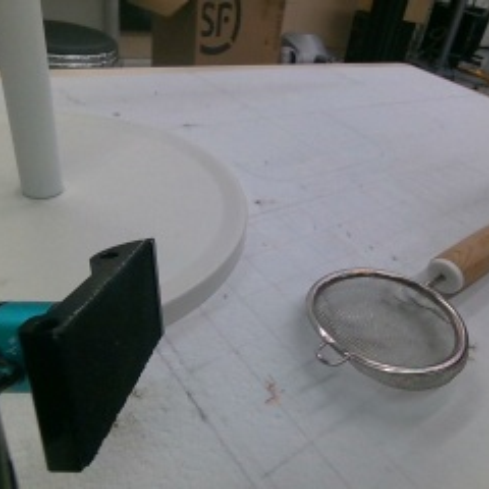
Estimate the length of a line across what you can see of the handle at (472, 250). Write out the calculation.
Physical span ≈ 2.1 cm
Edges: (464, 239), (486, 271)
Span in the image = √((486 - 464)² + (271 - 239)²) = 39 px
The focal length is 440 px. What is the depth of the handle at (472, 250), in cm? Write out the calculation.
Distance = focal length · physical span / span in the image = 440 · 2.1 / 39 = 23.7 cm
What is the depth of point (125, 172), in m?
0.26
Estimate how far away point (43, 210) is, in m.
0.21
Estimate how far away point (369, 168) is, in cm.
35.7
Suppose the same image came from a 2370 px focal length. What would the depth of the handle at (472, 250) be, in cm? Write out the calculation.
Distance = focal length · physical span / span in the image = 2370 · 2.1 / 39 = 127.6 cm
